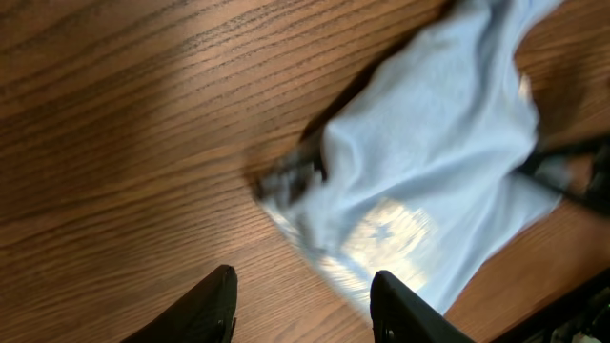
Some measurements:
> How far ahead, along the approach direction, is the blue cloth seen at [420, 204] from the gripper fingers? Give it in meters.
0.145 meters
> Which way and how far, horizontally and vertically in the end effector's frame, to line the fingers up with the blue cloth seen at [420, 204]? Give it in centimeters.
right 9.4 centimeters, down 6.3 centimeters
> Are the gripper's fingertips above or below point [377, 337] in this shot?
above
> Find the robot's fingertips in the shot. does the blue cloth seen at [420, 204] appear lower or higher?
higher
